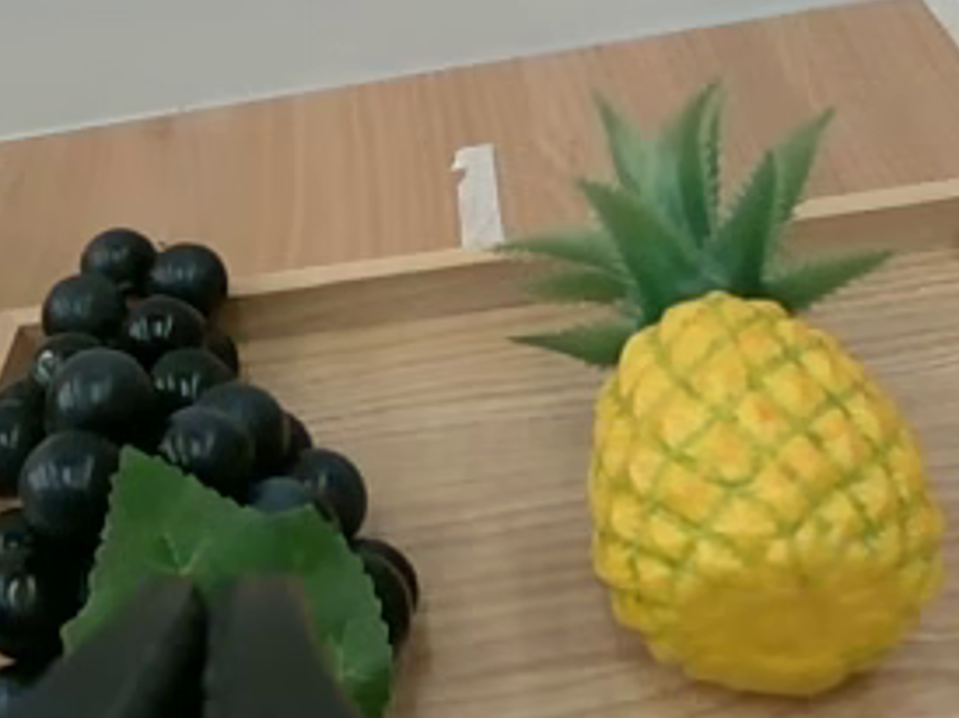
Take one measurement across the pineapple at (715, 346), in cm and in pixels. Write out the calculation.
True size ≈ 11.2 cm
Edges: (668, 128), (792, 696)
Apparent size = √((792 − 668)² + (696 − 128)²) = 581 px
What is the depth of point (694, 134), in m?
0.274
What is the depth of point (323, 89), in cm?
49.8
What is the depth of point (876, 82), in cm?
42.8
